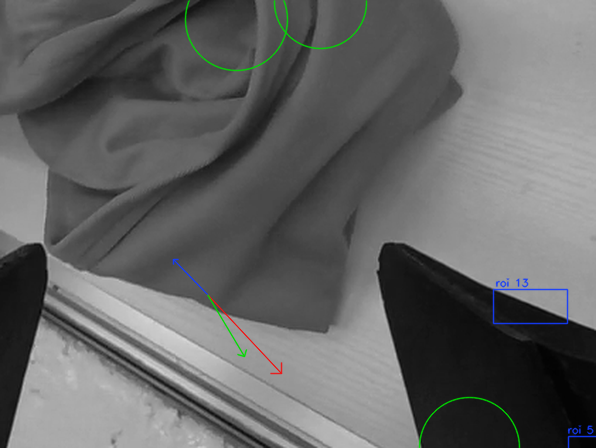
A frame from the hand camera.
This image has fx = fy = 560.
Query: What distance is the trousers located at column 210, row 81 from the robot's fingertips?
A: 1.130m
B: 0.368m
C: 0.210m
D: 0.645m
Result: C: 0.210m
